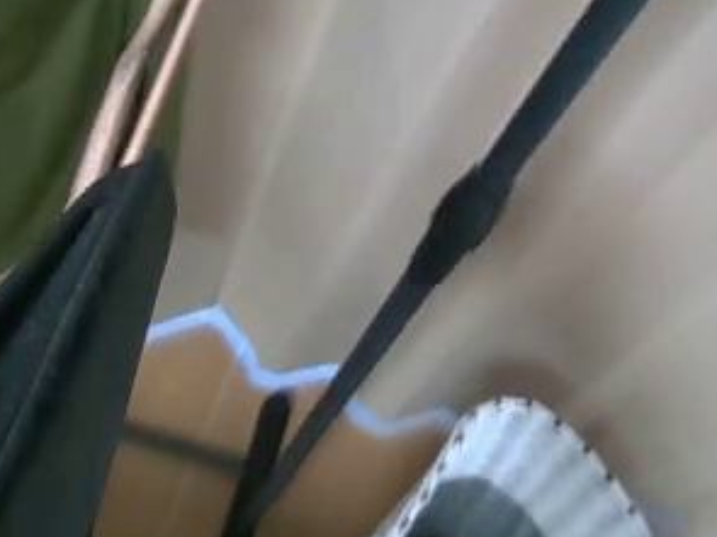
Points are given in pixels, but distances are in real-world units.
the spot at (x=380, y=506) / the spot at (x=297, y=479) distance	12.1 centimetres
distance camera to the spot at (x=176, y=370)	111.7 centimetres
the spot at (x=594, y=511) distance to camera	80.3 centimetres
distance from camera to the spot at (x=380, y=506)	111.3 centimetres
